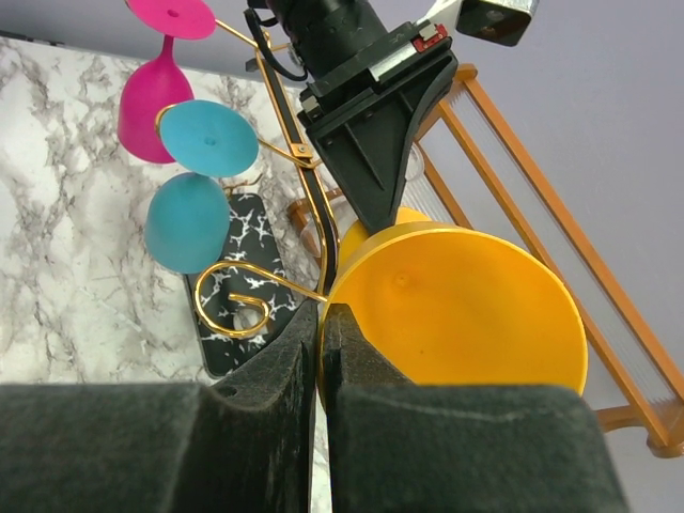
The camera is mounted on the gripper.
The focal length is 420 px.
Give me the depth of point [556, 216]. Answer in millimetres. 516
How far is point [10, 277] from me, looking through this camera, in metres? 0.486
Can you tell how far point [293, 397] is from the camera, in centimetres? 8.1
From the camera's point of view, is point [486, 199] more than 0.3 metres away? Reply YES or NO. YES
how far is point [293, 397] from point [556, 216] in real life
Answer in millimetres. 518
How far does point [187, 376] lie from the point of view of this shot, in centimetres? 52.4
